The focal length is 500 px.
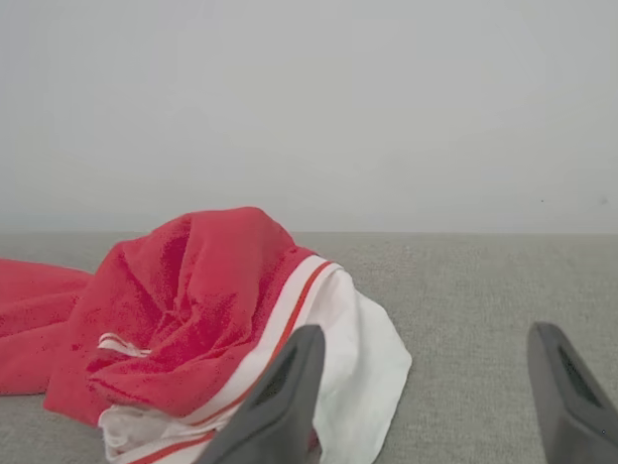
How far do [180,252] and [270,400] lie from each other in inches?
6.87

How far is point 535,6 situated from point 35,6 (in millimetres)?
442

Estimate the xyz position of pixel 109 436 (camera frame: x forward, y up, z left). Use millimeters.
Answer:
(203, -78, 75)

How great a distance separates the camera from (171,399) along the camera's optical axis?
19.4cm

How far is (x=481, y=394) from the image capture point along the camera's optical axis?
221mm

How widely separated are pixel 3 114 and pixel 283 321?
1.555ft

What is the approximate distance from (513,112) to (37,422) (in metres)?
0.422

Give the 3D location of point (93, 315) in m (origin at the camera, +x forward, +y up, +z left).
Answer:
(0.261, -0.040, 0.101)

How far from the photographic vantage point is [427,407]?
0.727ft

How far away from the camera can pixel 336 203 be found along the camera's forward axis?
0.536m

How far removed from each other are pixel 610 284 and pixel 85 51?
49.6cm

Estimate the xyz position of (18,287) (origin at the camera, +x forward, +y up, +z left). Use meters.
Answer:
(0.337, -0.035, 0.173)

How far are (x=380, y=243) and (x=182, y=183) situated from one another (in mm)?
278

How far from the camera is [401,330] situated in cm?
26.8

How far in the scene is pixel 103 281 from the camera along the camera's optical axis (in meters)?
0.271

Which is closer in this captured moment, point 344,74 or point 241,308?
point 241,308

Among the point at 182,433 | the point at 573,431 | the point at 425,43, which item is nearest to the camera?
the point at 573,431

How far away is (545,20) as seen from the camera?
0.405 m

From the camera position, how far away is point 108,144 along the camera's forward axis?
0.559m

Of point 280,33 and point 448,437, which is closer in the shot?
point 448,437

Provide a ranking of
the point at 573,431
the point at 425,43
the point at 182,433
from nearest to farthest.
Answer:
the point at 573,431
the point at 182,433
the point at 425,43

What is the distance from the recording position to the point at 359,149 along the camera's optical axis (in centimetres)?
50.3

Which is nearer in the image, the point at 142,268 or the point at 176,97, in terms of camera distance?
the point at 142,268
